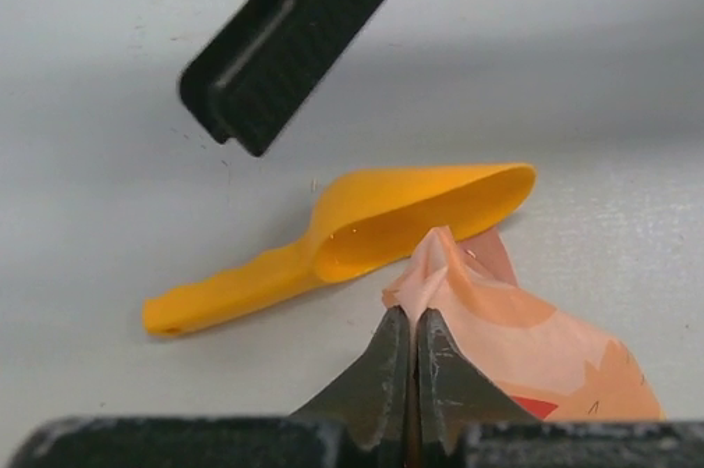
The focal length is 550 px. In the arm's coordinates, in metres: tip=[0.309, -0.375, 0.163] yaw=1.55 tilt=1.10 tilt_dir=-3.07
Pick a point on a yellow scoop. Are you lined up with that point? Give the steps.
Yellow scoop: at (374, 215)
Where the gripper would land if it went straight down: (469, 338)
Error right in the picture: about -0.037 m
Error up in the picture: about 0.055 m
Picture right, in the arm's axes = (cos(yaw), sin(yaw)) = (cos(1.55), sin(1.55)) = (0.021, 1.000)
Picture up, in the arm's axes = (-sin(yaw), cos(yaw)) = (-1.000, 0.021)
Move = error right * picture right + error up * picture up = -0.037 * (0.021, 1.000) + 0.055 * (-1.000, 0.021) = (-0.056, -0.036) m
Target = tip + move = (0.309, -0.375) + (-0.056, -0.036) = (0.253, -0.411) m
Length of the move = sqrt((-0.056)^2 + (-0.036)^2) = 0.067 m
Lined up (within 0.02 m)? 0.067 >= 0.02, so no
